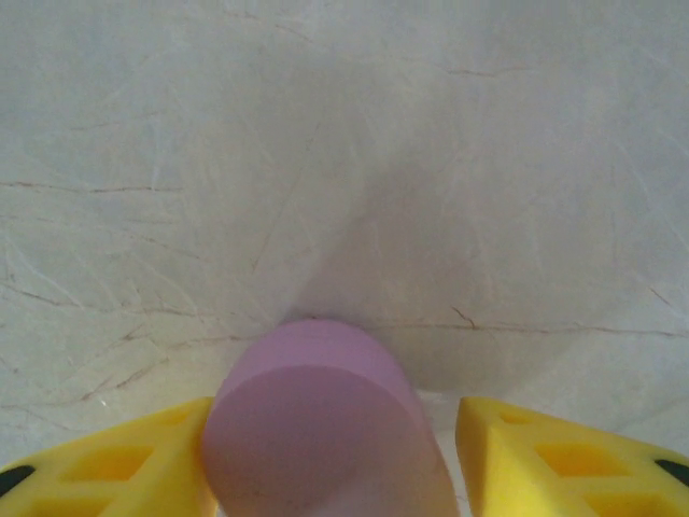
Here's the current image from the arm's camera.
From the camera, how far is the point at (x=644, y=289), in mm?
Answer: Approx. 97mm
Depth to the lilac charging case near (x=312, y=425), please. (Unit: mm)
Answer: Approx. 68mm
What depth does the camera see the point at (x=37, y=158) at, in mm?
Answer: Approx. 78mm
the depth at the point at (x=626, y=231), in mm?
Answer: Approx. 92mm
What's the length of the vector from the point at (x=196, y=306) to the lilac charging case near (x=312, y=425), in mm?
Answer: Approx. 38mm
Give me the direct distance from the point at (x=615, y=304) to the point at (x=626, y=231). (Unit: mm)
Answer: Approx. 18mm
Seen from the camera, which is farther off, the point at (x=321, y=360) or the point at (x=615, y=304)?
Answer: The point at (x=615, y=304)
